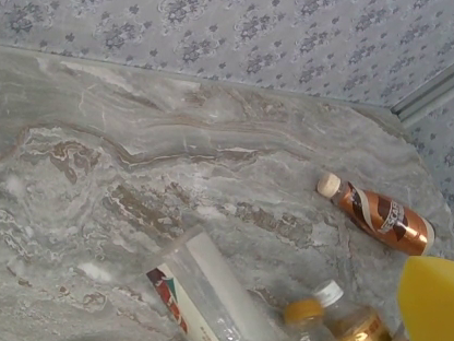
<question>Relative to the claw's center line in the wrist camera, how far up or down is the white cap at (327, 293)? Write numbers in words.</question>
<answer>Twelve inches down</answer>
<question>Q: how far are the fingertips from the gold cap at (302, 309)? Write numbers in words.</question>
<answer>Sixteen inches</answer>
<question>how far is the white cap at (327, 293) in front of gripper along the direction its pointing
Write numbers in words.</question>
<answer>Eleven inches</answer>
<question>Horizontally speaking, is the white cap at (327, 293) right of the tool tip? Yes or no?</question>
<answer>Yes</answer>
